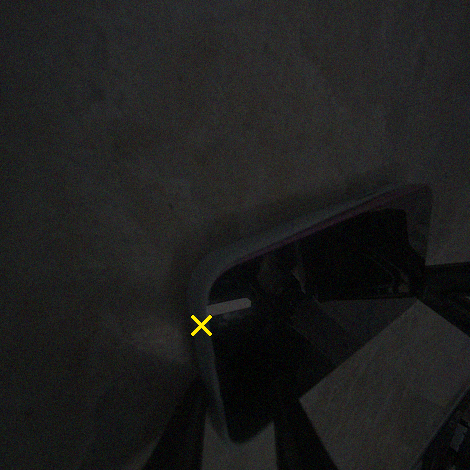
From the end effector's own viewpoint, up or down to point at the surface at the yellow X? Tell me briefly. It has to go up to point at the surface at the yellow X.
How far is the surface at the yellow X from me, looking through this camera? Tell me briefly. It's 8.3 cm away.
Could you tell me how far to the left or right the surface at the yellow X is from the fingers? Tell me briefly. Maybe 1.1 cm left.
